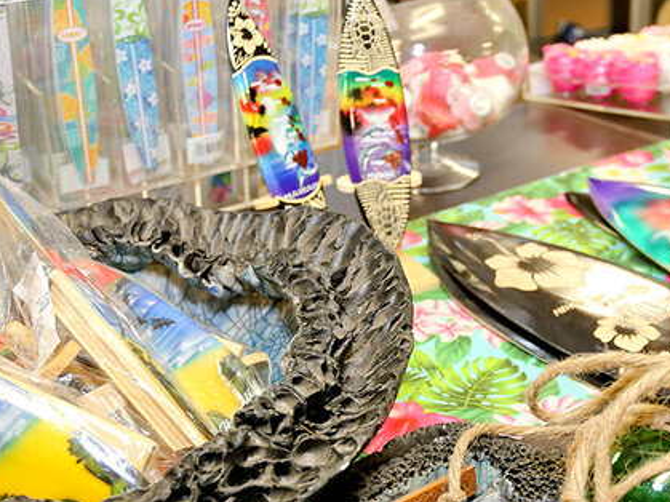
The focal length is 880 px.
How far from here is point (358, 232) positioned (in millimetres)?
735

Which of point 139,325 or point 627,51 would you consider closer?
point 139,325

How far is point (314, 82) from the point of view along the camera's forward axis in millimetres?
1132

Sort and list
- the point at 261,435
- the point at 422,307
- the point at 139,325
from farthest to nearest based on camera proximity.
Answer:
1. the point at 422,307
2. the point at 139,325
3. the point at 261,435

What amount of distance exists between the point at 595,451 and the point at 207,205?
0.74 metres

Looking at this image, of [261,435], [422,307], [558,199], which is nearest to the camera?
[261,435]

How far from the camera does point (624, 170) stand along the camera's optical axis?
4.31ft

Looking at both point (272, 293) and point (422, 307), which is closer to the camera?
point (272, 293)

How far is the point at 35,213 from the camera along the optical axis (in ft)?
2.40

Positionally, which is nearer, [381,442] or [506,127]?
[381,442]

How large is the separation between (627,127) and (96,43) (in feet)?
3.08

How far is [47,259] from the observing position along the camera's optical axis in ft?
2.24

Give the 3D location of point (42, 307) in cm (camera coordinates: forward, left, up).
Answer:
(65, 20, -4)

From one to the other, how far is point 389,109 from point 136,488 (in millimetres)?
531

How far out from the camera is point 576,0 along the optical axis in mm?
4834

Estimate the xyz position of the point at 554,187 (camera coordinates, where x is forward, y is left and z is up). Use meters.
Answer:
(1.26, -0.32, 0.09)

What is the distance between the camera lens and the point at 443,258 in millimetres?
1020

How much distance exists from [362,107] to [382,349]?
403mm

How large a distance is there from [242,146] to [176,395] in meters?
0.55

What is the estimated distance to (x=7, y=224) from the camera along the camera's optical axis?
72 cm

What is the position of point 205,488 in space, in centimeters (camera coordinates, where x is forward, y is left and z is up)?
(51, 7, -13)

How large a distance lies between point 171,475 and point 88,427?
71 mm

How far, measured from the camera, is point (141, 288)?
727mm
